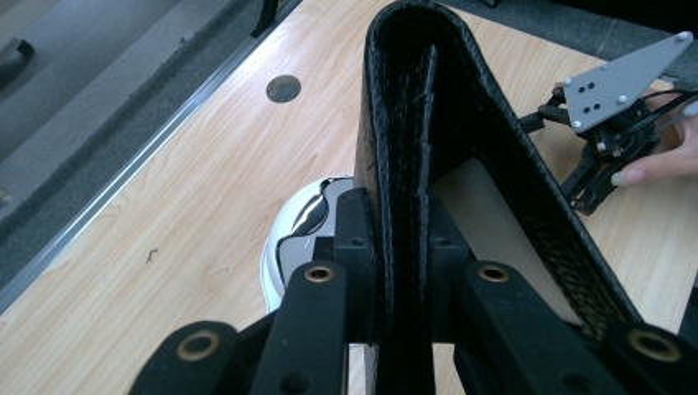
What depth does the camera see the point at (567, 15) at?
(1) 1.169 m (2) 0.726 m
1
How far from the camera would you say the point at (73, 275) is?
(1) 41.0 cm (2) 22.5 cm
1
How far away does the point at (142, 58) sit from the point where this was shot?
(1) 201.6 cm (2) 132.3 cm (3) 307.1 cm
2
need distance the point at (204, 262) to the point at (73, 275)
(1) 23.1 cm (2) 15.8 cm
2
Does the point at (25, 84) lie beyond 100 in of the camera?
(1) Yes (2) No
2
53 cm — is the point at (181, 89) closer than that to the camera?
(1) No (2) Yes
1
